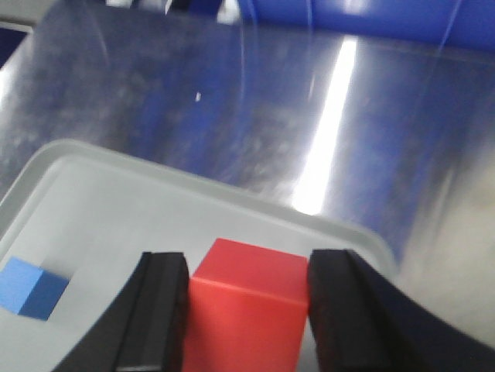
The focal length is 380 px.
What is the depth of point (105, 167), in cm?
41.7
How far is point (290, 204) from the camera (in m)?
0.345
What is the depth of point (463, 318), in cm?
28.4
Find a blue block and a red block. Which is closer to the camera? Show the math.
Blue block: at (32, 291), depth ≈ 30.3 cm
Red block: at (248, 290), depth ≈ 10.4 cm
Compare the depths: 10.4 < 30.3
Closer: red block
